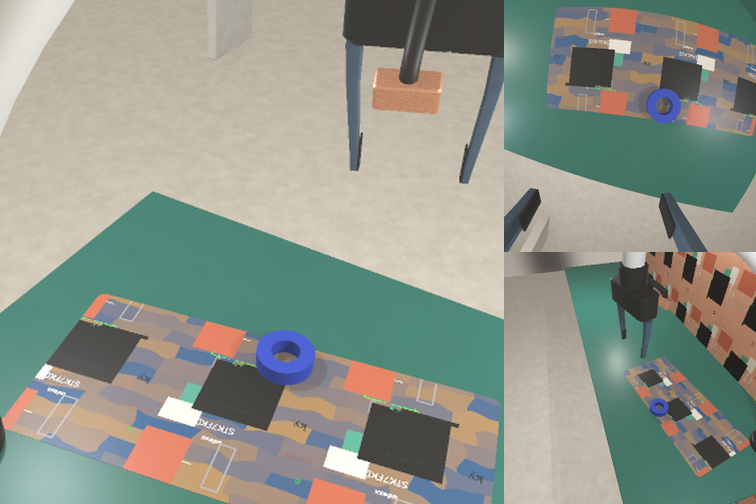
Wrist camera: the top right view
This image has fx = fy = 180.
Could you tell me the side and height adjustment to line the gripper up with the roll of tape at (670,111)? [mm] Answer in a sentence. The end effector points straight at the roll of tape at (670,111) after shifting 114 millimeters right and 30 millimeters up.
From this vantage point, how far off is the roll of tape at (670,111)? [mm] Answer in a sentence. The roll of tape at (670,111) sits 310 millimeters from the camera.
